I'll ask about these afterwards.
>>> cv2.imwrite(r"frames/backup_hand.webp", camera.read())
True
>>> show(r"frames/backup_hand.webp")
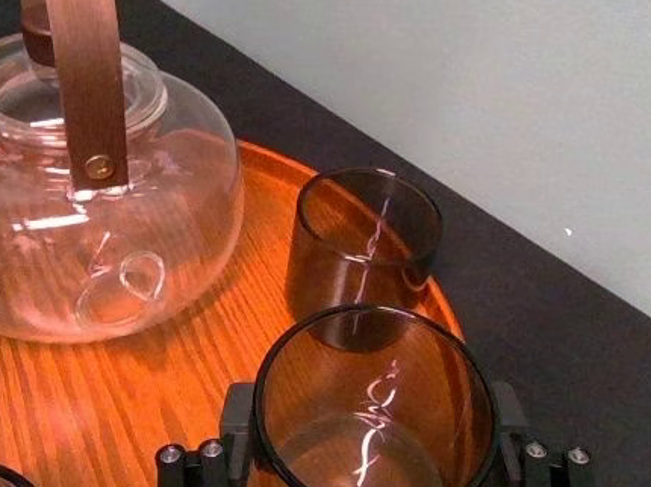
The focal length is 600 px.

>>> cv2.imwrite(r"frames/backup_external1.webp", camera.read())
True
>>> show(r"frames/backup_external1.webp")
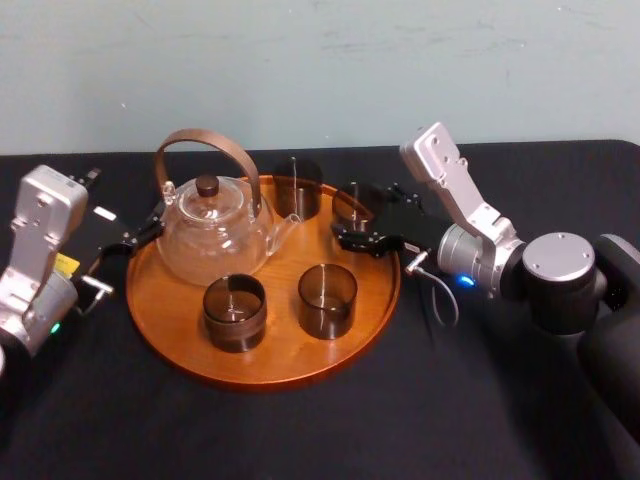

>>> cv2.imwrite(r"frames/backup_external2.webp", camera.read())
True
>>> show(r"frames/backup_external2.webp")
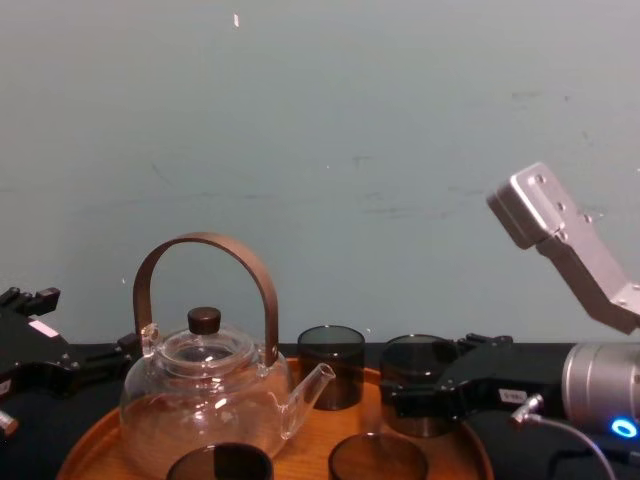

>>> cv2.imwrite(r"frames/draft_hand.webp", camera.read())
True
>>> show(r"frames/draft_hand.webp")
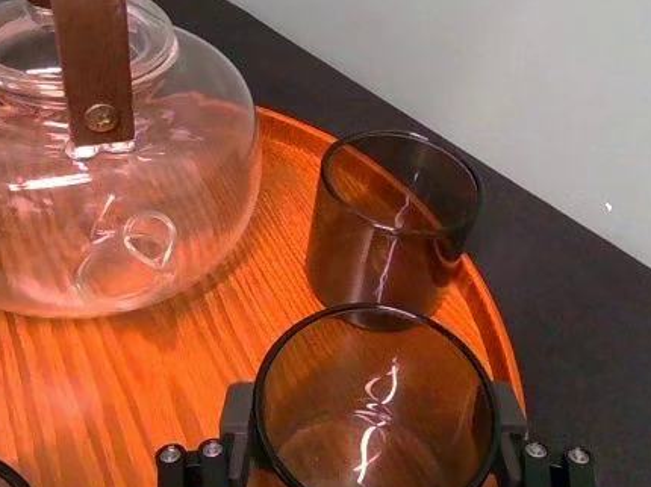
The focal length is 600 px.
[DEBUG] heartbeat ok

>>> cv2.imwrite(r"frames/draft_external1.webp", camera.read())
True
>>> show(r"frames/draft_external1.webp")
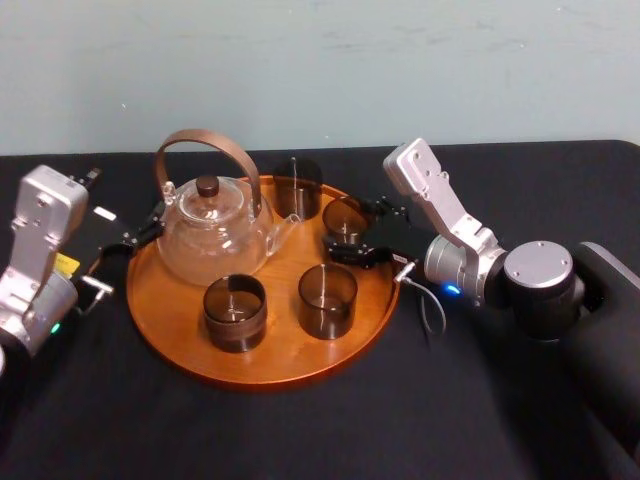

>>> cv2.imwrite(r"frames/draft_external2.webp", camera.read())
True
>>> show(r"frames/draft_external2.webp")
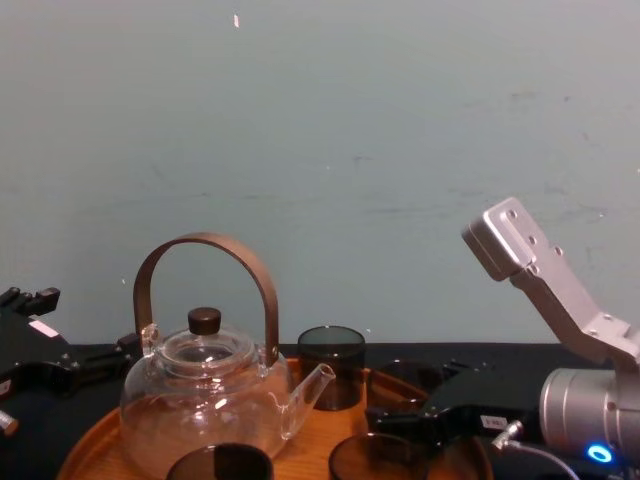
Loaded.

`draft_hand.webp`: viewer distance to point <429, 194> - 0.26 m
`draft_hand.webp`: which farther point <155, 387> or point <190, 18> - Point <190, 18>
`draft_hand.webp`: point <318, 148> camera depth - 0.33 m
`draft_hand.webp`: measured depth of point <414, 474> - 0.19 m
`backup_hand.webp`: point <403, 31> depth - 0.38 m
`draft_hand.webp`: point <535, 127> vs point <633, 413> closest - Point <633, 413>
